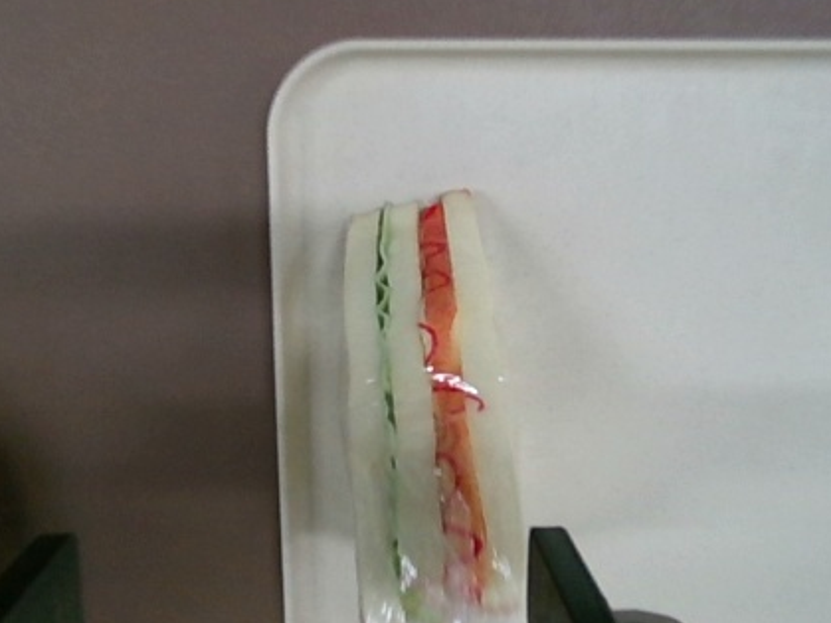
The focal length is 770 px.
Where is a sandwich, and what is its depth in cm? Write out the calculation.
Pixel: (430, 426)
Edges: (346, 435), (510, 423)
Apparent span = √((510 - 346)² + (435 - 423)²) = 164 px
Real span ≈ 5.3 cm
Distance = focal length · real span / apparent span = 770 · 5.3 / 164 = 24.9 cm
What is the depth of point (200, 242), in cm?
30.7
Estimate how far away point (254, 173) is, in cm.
30.0
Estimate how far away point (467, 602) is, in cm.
23.3
